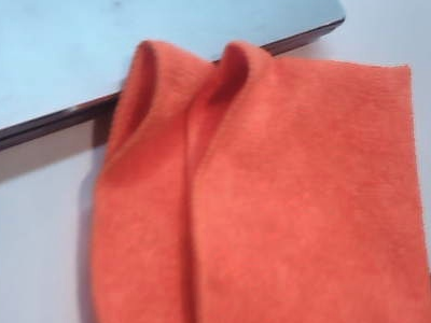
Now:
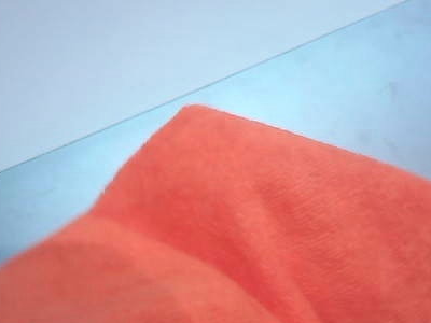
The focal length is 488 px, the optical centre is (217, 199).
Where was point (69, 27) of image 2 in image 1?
out of view
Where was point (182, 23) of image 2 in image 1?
out of view
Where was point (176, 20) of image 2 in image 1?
out of view
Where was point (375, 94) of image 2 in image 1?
out of view
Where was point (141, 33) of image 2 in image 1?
out of view
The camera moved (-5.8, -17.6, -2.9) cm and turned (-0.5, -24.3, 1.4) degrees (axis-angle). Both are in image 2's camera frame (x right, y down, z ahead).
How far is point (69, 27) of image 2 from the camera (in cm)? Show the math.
Match in image 1: out of view, so can't triangulate
Depth by eye ~ 29.6 cm
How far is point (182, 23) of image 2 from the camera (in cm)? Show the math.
Match in image 1: out of view, so can't triangulate
Depth by eye ~ 30.0 cm
